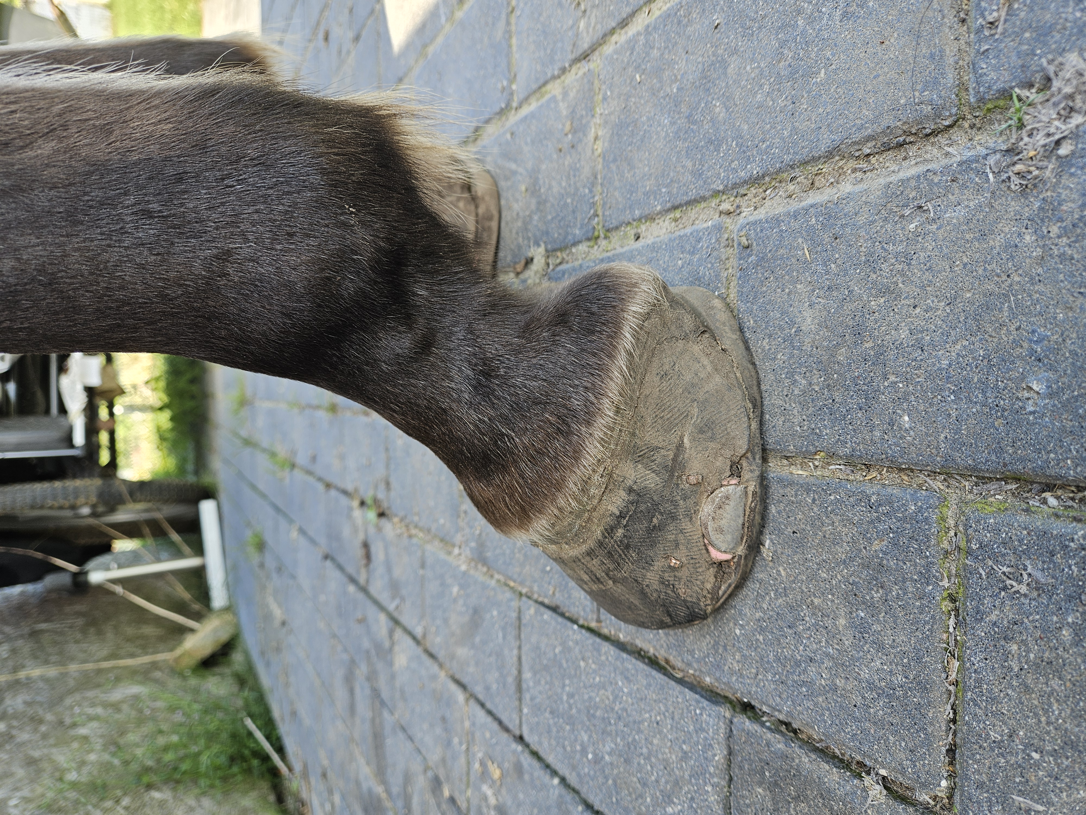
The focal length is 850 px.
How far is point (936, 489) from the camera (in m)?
0.304
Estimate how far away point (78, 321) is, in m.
0.328
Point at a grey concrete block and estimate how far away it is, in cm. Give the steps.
Position in the image: (834, 623)
Edge pixels: (769, 476), (922, 789)
Apparent size = √((922 − 769)² + (789 − 476)²) = 348 px
Actual size ≈ 13.0 cm
Distance from the camera = focal length × actual size / apparent size = 850 × 13.0 / 348 = 31.8 cm
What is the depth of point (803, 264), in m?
0.329
